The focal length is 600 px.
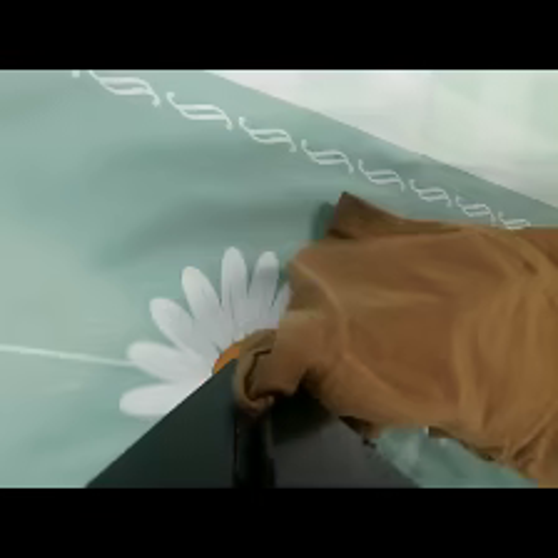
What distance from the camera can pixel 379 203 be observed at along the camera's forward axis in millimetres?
312

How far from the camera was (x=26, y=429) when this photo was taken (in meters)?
0.234

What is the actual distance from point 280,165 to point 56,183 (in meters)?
0.103

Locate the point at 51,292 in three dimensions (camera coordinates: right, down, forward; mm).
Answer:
(-83, 2, 237)

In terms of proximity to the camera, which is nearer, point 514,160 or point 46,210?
point 46,210

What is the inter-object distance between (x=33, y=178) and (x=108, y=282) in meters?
0.050

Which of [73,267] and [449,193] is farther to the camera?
[449,193]

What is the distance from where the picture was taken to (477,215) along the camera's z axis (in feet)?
1.133

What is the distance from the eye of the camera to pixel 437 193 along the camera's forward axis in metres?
0.331

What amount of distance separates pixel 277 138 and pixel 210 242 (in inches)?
2.41

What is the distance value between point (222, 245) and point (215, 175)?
3.1 centimetres

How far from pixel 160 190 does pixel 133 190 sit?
0.039ft

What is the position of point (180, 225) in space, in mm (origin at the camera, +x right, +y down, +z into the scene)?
(-35, -28, 261)

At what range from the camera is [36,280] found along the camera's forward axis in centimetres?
23.4

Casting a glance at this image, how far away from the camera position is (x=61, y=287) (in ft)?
0.783

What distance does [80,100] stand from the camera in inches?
9.51

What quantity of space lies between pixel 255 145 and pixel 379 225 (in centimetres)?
7.3

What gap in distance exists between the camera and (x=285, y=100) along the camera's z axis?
28.5cm

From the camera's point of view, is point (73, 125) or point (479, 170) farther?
point (479, 170)

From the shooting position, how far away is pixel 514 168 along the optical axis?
359 millimetres

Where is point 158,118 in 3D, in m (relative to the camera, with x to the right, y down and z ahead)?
(-0.044, -0.073, 0.257)
